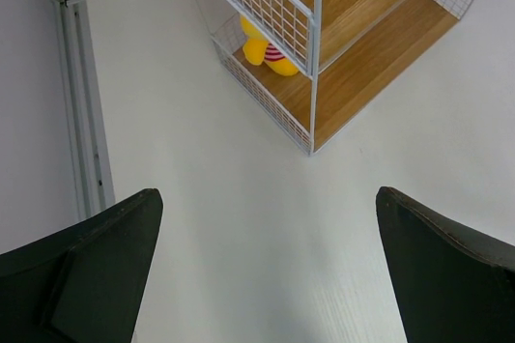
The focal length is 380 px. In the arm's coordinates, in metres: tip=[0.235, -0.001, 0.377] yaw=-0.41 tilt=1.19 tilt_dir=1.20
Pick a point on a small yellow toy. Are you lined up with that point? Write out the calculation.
Small yellow toy: at (258, 51)
Going straight down, the gripper lands at: (299, 249)
Offset right in the image ≈ -0.040 m
Offset up in the image ≈ 0.233 m
Image right, in the arm's axes = (cos(yaw), sin(yaw)) = (cos(-0.41), sin(-0.41)) = (0.917, -0.399)
Image up, in the arm's axes = (-sin(yaw), cos(yaw)) = (0.399, 0.917)
Move = offset right * image right + offset up * image up = -0.040 * (0.917, -0.399) + 0.233 * (0.399, 0.917) = (0.056, 0.230) m
Target = tip + move = (0.235, -0.001) + (0.056, 0.230) = (0.291, 0.229) m
Length of the move = sqrt(0.056^2 + 0.230^2) = 0.237 m
Lined up (within 0.02 m)? 0.237 >= 0.02, so no
